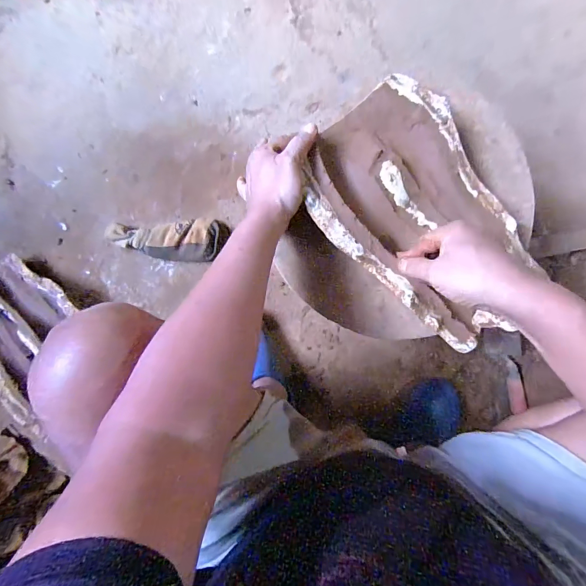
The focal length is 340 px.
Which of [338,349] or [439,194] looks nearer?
[439,194]

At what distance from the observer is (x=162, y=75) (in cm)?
74.4

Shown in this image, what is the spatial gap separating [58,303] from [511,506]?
765 mm

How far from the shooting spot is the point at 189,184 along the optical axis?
0.732m

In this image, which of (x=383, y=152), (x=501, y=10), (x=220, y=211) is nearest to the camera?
(x=383, y=152)

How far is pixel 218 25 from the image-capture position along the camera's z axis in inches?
29.22

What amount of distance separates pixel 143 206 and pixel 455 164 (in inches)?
24.36

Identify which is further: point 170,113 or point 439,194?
point 170,113

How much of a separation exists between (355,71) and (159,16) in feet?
1.884

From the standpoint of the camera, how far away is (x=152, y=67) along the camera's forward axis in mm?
745

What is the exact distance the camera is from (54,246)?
0.702 m

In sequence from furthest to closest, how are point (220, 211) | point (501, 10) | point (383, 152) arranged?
point (501, 10), point (220, 211), point (383, 152)

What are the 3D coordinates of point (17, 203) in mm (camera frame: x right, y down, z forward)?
(-584, -196, 721)

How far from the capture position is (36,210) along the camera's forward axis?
2.335ft

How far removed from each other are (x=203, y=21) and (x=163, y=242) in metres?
0.526

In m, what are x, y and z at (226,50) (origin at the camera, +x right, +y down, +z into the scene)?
(-0.150, -0.557, 0.740)

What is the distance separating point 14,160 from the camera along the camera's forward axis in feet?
2.354

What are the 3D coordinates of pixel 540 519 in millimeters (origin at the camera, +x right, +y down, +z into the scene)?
(275, 248, 380)

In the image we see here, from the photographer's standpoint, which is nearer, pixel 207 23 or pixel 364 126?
pixel 364 126

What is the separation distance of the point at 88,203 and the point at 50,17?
430 mm

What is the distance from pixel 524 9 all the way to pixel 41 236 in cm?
129.5

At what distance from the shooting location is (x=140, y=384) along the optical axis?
262 millimetres

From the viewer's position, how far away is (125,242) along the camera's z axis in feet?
2.246
